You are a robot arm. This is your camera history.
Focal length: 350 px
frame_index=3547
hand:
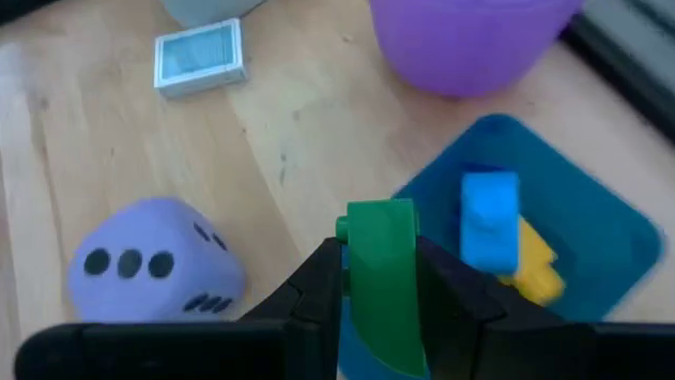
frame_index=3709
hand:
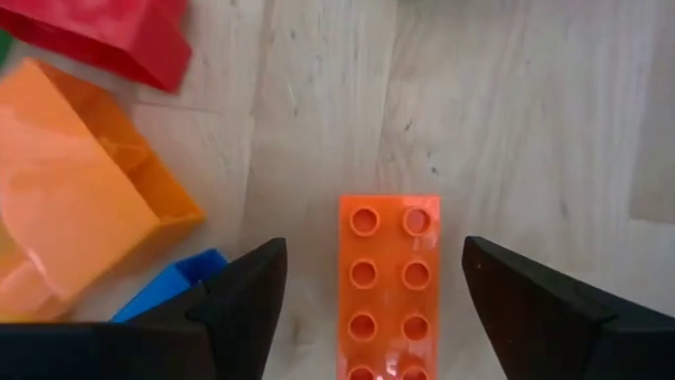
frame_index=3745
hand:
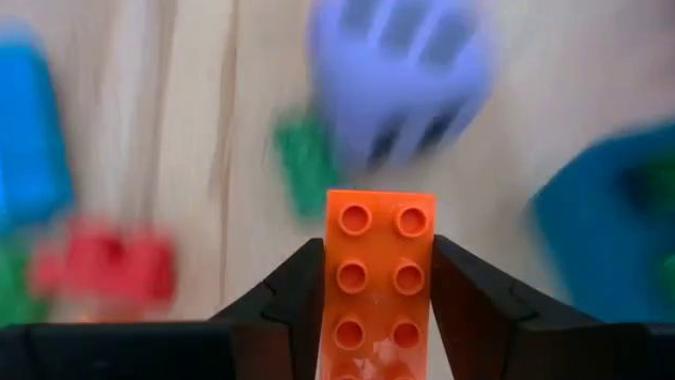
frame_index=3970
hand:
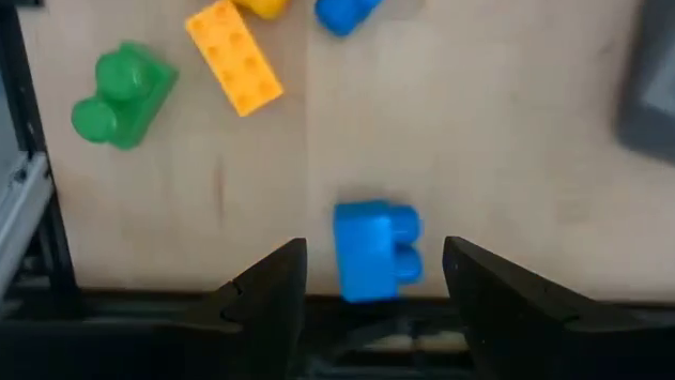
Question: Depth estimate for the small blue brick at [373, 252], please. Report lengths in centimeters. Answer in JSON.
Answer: {"value_cm": 22.4}

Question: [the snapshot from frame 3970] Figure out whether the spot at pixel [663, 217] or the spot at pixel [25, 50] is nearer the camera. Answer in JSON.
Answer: {"value": "spot at pixel [25, 50]"}

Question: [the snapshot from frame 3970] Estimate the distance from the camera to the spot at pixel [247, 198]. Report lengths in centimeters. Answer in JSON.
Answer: {"value_cm": 24.9}

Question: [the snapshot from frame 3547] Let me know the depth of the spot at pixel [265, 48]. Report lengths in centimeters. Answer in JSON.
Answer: {"value_cm": 35.3}

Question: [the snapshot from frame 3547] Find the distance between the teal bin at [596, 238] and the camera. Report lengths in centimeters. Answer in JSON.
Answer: {"value_cm": 21.6}

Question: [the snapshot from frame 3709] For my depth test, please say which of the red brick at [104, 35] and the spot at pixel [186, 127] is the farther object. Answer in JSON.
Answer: {"value": "spot at pixel [186, 127]"}

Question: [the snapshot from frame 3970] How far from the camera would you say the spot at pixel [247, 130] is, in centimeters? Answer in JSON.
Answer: {"value_cm": 23.5}

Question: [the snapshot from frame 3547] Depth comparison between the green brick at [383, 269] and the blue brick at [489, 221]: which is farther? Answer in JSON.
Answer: {"value": "blue brick"}

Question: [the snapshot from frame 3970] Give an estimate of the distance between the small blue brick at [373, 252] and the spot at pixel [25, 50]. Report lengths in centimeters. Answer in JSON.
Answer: {"value_cm": 25.7}

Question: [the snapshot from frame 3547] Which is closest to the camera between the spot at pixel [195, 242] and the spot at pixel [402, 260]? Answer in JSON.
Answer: {"value": "spot at pixel [402, 260]"}

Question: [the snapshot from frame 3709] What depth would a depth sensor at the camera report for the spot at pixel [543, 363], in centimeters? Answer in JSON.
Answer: {"value_cm": 6.9}

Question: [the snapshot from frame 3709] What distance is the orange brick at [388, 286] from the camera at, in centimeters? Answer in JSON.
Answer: {"value_cm": 10.0}

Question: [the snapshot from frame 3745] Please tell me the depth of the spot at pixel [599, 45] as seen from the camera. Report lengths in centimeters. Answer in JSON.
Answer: {"value_cm": 24.3}

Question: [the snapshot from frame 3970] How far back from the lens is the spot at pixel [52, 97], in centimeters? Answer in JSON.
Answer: {"value_cm": 22.9}

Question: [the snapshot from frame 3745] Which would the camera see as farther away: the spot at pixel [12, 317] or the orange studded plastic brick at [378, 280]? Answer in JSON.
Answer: {"value": "spot at pixel [12, 317]"}

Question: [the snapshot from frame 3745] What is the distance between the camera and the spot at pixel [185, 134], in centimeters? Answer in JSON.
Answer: {"value_cm": 22.8}

